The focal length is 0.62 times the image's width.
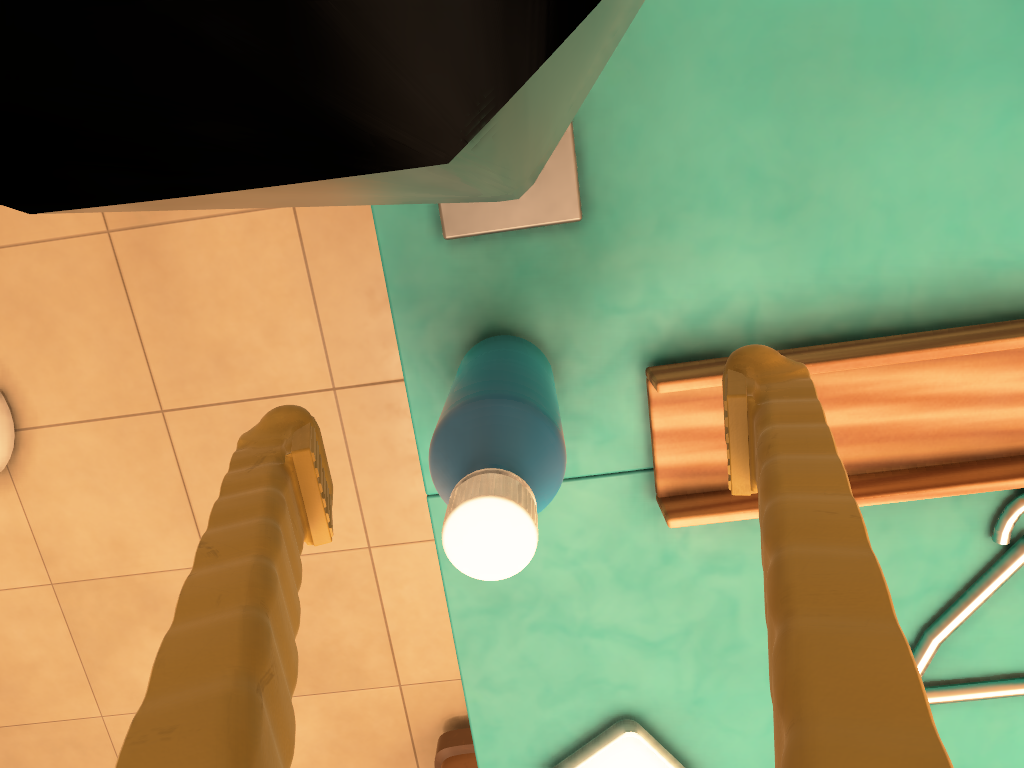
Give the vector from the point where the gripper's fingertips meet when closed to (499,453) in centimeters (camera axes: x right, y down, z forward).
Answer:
(-0.8, 0.7, -2.1)

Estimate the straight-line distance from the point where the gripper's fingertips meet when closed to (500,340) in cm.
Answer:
9.9

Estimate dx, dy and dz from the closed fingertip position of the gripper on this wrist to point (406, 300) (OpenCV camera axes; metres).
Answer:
(-0.059, -0.060, 0.104)

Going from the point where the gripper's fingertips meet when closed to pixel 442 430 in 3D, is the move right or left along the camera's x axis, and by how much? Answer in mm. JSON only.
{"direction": "left", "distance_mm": 29}

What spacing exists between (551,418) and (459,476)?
4.4 centimetres

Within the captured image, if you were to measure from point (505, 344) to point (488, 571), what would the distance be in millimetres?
148

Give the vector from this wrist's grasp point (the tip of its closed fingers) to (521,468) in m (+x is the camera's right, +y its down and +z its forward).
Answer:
(0.000, 0.012, -0.021)

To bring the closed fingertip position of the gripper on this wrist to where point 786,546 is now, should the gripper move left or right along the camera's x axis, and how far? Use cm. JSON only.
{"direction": "right", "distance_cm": 4.5}

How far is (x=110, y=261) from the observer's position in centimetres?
109.1

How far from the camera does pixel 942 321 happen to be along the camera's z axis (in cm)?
33.5

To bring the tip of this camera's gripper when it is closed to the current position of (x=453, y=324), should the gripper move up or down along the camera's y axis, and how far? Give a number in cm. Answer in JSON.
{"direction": "up", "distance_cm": 4.7}

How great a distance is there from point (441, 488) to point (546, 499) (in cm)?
3.8

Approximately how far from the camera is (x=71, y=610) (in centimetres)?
128.3

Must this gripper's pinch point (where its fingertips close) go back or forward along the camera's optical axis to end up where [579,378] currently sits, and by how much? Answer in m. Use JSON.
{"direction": "forward", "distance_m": 0.114}

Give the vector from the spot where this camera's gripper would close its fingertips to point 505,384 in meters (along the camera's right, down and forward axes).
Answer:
(-0.006, -0.016, 0.014)

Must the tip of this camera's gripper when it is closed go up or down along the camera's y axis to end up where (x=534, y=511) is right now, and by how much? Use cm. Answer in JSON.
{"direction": "down", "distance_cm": 2.2}

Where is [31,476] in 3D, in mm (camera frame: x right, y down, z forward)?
(-900, 173, 1204)

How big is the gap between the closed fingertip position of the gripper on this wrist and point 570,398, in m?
0.120

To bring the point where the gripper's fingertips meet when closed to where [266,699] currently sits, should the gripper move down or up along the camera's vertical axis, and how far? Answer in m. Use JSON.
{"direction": "down", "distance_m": 0.036}

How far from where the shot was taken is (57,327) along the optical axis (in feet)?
3.689
